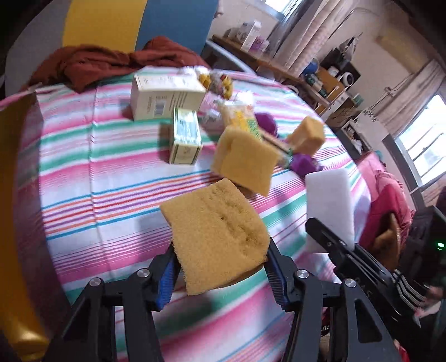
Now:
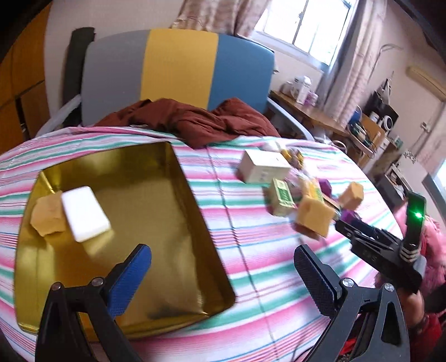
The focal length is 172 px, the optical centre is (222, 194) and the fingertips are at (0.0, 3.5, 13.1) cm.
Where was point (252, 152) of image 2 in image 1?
[146, 77]
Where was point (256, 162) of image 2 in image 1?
[143, 86]
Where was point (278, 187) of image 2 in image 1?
[179, 118]
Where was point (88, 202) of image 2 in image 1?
out of view
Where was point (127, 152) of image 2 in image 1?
out of view
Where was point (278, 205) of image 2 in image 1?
[173, 144]
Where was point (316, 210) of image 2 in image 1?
[244, 149]
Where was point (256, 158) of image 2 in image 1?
[147, 81]
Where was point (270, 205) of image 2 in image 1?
[167, 148]
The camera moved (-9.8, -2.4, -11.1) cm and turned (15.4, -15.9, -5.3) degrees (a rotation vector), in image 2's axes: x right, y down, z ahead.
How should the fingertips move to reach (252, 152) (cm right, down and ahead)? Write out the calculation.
Match in image 1: (146, 77)
Lens distortion: too large to triangulate
Depth by eye ~ 33.9 cm
Right of the camera ~ 6.3 cm
Down from the camera ~ -8.6 cm
From the fingertips = (right, down, depth) - fingertips = (6.3, -8.6, 33.9) - (0.0, 3.5, 13.1) = (6.3, -12.1, 20.8) cm
Would closing now pinch that exact spot? no
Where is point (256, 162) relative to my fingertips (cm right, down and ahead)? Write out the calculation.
Match in image 1: (143, 86)
Lens distortion: too large to triangulate
Depth by eye ~ 31.8 cm
Right of the camera ~ 6.6 cm
Down from the camera ~ -6.1 cm
From the fingertips = (right, down, depth) - fingertips = (6.6, -6.1, 31.8) - (0.0, 3.5, 13.1) = (6.6, -9.6, 18.7) cm
Would closing now pinch that exact spot? no
